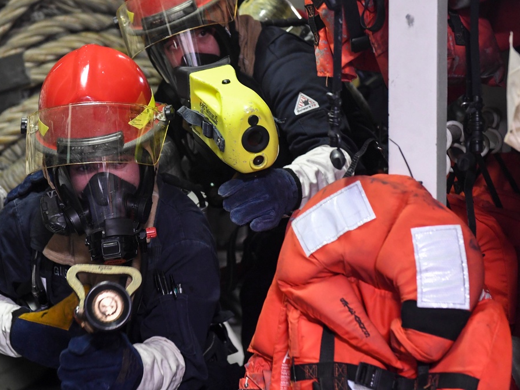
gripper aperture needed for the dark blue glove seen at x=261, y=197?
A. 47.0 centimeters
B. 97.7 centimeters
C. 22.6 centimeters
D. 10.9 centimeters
D
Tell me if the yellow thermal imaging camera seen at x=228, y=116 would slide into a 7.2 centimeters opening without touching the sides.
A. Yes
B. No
B
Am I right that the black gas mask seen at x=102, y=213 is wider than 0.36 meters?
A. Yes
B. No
B
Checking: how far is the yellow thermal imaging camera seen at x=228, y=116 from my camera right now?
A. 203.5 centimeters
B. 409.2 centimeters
A
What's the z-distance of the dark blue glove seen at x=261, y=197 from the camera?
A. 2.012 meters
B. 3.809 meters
A
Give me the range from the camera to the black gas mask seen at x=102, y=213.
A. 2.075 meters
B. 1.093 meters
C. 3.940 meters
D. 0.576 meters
A
